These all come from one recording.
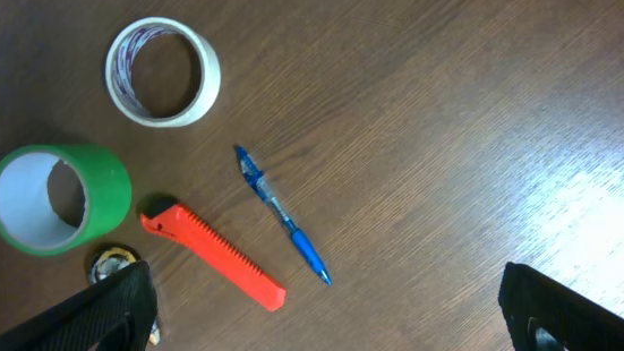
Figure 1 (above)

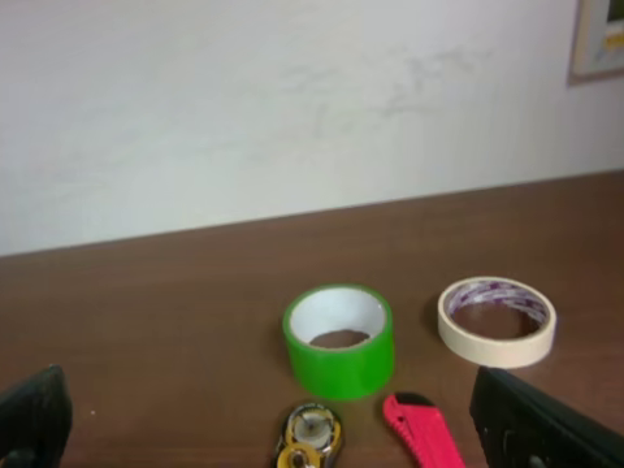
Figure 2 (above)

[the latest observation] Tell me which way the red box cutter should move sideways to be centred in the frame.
Left.
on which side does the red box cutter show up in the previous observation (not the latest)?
Left.
